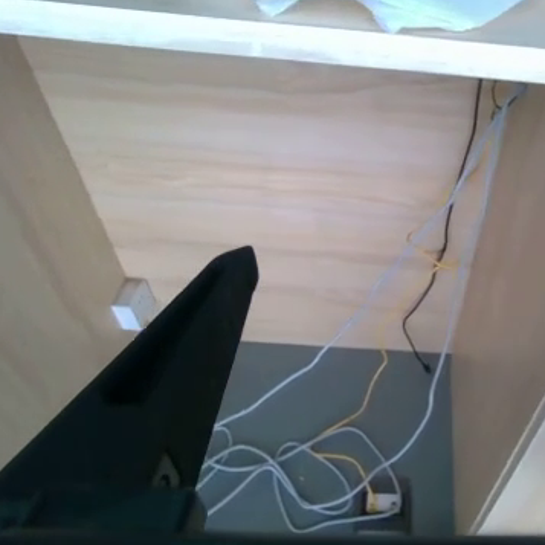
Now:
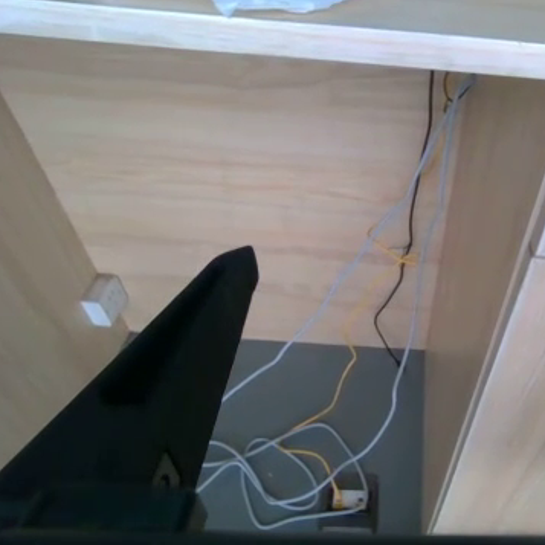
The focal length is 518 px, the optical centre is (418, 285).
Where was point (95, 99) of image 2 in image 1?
[142, 106]
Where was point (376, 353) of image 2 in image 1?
[404, 357]
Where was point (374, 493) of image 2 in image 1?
[407, 497]
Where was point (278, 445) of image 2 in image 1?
[309, 449]
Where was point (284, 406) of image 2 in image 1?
[314, 410]
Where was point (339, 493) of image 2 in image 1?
[373, 497]
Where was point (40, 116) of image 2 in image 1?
[86, 123]
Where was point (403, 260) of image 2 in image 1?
[441, 264]
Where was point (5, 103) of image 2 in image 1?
[53, 109]
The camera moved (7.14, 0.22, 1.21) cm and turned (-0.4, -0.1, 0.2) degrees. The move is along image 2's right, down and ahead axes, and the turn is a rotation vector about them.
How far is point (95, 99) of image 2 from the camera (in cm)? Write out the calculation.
In image 1: (142, 106)
Lens distortion: small
Corrected for the turn = (142, 106) rotated by (0.4, 0.1, -0.2) degrees = (142, 103)
Shift in x = 142 - 95 = 47 px
Pixels from centre = 142 - 418 = -276 px
Depth = (focal length · move right - pixels from centre · move ahead) / shift = (518 · 7.14 - (-276) · 1.21) / 47 = (3698.52 - (-333.96)) / 47 = 4032.48 / 47 = 85.8 cm
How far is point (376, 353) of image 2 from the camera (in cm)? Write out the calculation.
In image 1: (404, 357)
Lens distortion: small
Corrected for the turn = (404, 357) rotated by (0.4, 0.1, -0.2) degrees = (405, 353)
Shift in x = 405 - 376 = 29 px
Pixels from centre = 405 - 418 = -13 px
Depth = (focal length · move right - pixels from centre · move ahead) / shift = (518 · 7.14 - (-13) · 1.21) / 29 = (3698.52 - (-15.73)) / 29 = 3714.25 / 29 = 128.1 cm
